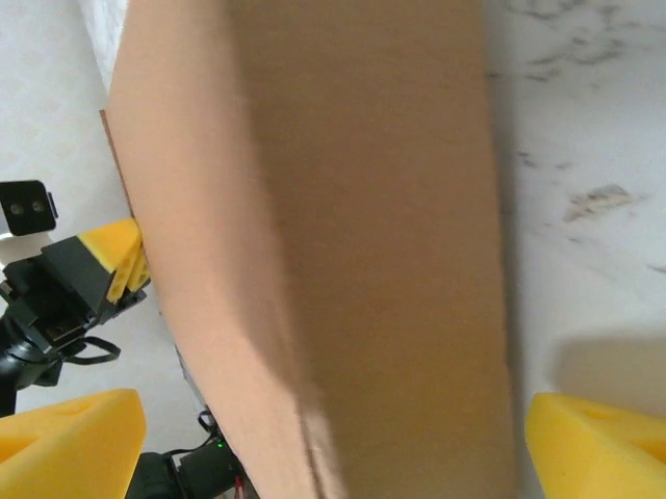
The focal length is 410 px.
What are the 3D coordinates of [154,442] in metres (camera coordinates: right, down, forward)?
(-0.342, 0.364, 0.779)

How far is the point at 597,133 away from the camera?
0.246 ft

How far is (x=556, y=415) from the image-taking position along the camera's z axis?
82mm

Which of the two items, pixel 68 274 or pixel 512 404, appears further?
pixel 68 274

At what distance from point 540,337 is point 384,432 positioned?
4.4cm

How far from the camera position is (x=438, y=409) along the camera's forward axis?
91 millimetres

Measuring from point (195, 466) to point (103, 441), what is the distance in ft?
1.588

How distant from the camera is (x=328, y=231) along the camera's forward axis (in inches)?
2.86

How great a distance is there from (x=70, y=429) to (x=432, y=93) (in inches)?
3.46

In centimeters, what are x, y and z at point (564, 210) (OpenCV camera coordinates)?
(4.8, -0.9, 8.4)

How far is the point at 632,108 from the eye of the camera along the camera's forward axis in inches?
2.74

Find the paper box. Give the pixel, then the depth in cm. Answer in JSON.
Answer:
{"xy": [343, 208], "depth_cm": 7.3}

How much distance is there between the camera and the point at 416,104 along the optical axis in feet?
0.244

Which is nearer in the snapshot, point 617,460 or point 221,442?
point 617,460

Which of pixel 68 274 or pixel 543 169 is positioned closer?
pixel 543 169

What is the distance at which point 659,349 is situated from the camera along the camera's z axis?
0.077 metres

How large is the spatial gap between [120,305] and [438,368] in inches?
12.15

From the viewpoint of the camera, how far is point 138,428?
0.093m
